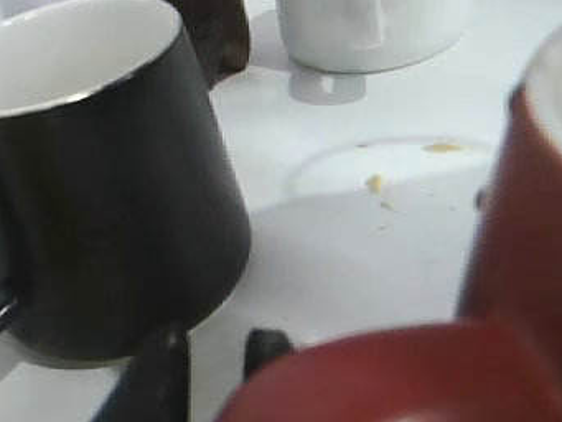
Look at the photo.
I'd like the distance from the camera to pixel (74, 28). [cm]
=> Approximately 25.2 cm.
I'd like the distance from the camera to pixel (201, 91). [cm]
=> Approximately 23.3 cm.
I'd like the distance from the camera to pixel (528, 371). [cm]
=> Approximately 7.5 cm.
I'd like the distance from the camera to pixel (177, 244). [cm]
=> Approximately 22.7 cm.
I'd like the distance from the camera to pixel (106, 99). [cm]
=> Approximately 19.9 cm.
